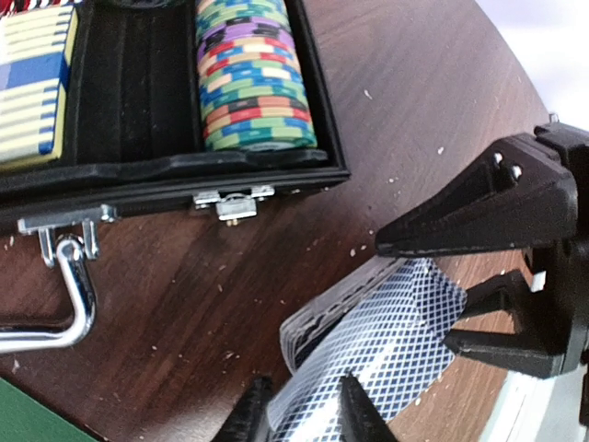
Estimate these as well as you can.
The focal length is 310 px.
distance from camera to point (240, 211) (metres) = 0.097
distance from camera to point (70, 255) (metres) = 0.075
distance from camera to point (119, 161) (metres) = 0.101
